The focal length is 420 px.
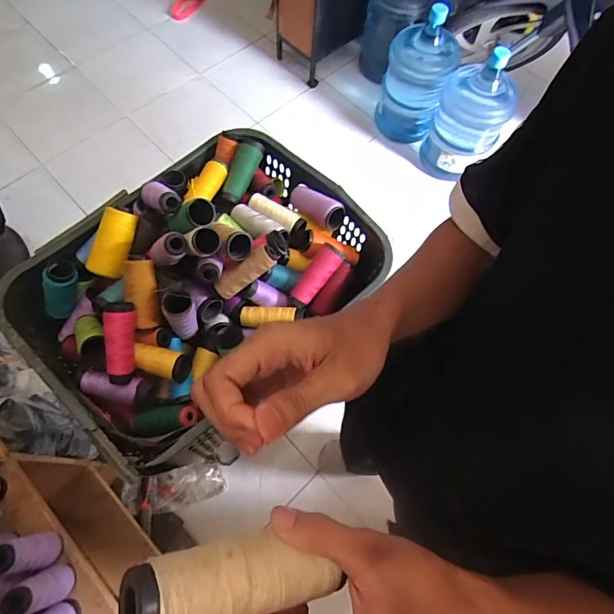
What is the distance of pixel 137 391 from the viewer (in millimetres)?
623

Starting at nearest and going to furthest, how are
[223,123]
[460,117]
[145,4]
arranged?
1. [460,117]
2. [223,123]
3. [145,4]

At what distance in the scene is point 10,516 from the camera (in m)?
0.64

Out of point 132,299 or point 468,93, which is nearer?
point 132,299

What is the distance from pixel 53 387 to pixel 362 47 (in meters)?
1.92

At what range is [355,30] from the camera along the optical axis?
200.8 cm

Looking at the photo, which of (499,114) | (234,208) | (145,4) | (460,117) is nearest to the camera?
(234,208)

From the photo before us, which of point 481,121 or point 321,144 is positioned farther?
point 321,144

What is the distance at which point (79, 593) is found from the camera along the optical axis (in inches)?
24.50

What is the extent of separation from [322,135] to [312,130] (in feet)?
0.17

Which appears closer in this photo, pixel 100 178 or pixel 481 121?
pixel 481 121

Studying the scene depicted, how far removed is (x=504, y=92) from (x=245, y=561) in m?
1.67

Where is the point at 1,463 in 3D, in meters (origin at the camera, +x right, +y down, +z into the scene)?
(-0.480, 0.246, 0.659)

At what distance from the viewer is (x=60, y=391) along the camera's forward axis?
0.58 metres

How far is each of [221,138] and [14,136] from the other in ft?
4.95

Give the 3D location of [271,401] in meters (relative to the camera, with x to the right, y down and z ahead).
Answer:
(-0.019, 0.050, 0.224)

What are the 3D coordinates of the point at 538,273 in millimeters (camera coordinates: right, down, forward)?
(285, -42, 516)

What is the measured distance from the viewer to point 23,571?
563mm

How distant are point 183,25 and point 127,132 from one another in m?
0.72

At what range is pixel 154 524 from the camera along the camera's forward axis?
113.7 centimetres

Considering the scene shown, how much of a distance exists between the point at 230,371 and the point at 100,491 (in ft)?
3.01

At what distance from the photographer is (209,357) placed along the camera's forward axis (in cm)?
68.6

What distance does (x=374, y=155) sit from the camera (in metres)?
1.81
